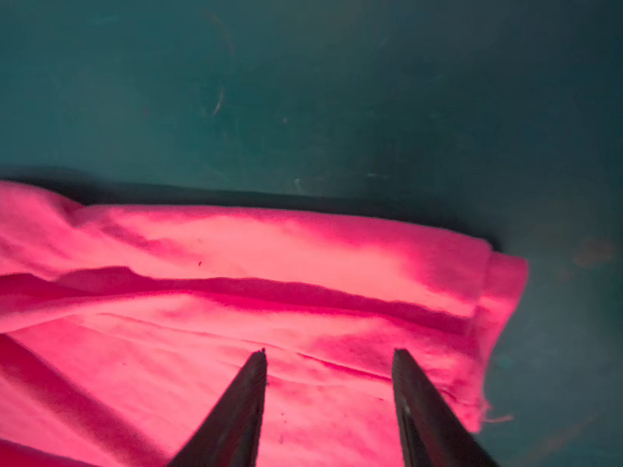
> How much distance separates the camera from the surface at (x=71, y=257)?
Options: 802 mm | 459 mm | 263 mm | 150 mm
150 mm
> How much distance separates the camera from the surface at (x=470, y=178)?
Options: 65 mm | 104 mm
104 mm
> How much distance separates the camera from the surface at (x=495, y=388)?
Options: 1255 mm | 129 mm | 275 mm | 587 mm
129 mm
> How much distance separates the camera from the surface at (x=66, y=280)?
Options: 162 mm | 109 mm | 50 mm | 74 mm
162 mm
